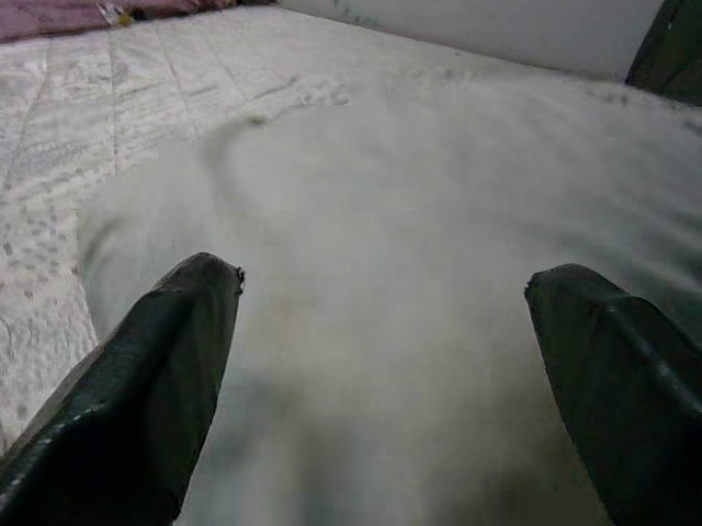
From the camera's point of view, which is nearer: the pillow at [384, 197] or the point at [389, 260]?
point at [389, 260]

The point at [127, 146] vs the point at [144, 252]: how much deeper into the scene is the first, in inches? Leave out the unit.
13.1

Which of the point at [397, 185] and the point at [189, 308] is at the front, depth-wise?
point at [189, 308]

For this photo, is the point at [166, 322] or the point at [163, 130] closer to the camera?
point at [166, 322]

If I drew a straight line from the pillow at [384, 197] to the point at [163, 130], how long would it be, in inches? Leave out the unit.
19.5

